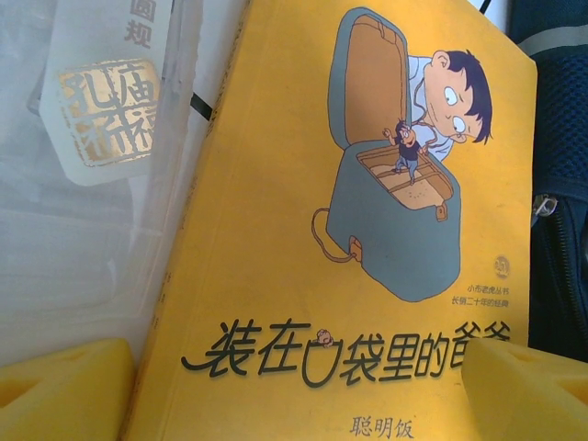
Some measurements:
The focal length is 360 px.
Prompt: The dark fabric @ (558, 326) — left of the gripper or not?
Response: no

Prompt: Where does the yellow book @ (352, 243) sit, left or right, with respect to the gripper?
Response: right

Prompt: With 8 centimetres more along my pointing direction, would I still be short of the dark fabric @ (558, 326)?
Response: no

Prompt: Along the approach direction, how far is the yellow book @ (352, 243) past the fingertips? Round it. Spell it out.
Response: three centimetres

